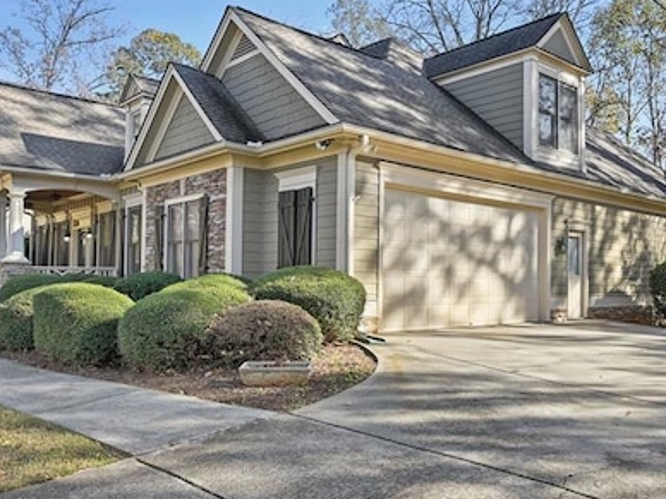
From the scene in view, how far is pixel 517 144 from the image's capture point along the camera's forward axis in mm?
12681

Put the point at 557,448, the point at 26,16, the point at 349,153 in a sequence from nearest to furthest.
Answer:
the point at 557,448
the point at 349,153
the point at 26,16

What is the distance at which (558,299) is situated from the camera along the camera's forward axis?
12812 millimetres

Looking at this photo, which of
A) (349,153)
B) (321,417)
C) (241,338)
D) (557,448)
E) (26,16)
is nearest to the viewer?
(557,448)

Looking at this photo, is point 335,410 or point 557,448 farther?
point 335,410

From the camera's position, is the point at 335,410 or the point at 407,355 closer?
the point at 335,410

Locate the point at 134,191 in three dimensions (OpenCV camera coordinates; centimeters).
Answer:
(-478, -141, 1574)

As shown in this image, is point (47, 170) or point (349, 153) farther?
point (47, 170)

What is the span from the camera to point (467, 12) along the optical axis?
2564 centimetres

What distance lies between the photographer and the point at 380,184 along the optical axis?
988 centimetres

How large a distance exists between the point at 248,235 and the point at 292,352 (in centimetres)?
472

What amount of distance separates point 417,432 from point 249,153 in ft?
24.9

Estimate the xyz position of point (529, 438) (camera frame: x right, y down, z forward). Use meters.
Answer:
(1.38, 1.32, 4.24)

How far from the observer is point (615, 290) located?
1456cm

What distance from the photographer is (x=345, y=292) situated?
836 cm

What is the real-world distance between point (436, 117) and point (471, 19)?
15798 millimetres

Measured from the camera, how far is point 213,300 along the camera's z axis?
734 centimetres

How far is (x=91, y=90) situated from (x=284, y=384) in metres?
31.1

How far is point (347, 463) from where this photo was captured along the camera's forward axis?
151 inches

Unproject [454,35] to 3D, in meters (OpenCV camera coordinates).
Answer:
(5.07, -8.92, 25.91)

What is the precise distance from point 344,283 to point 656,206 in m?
10.9

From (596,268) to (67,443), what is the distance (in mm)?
12362

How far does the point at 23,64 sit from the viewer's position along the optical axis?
31.5m
